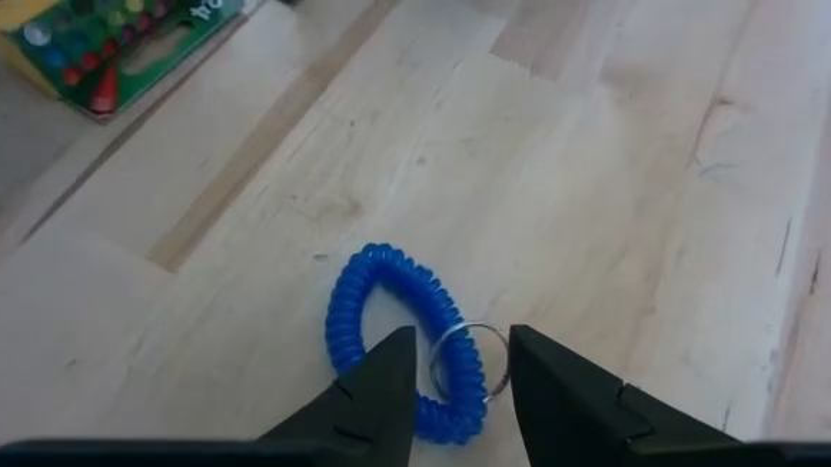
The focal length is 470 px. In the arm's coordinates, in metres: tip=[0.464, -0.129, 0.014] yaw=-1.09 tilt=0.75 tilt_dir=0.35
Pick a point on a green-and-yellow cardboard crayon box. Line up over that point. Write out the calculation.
Green-and-yellow cardboard crayon box: pixel (67, 40)
Going straight down, the gripper lands at: (451, 358)
Offset right in the picture ≈ -0.121 m
Offset up in the picture ≈ 0.096 m
Picture right, in the arm's axes = (cos(yaw), sin(yaw)) = (cos(-1.09), sin(-1.09)) = (0.462, -0.887)
Picture up, in the arm's axes = (-sin(yaw), cos(yaw)) = (0.887, 0.462)
Move = offset right × picture right + offset up × picture up = -0.121 × (0.462, -0.887) + 0.096 × (0.887, 0.462) = (0.029, 0.152) m
Goal = tip + move = (0.464, -0.129) + (0.029, 0.152) = (0.493, 0.023) m
Distance to move = √(0.029² + 0.152²) = 0.155 m
Lined up before moving (within 0.02 m)? 0.155 ≥ 0.02, so no
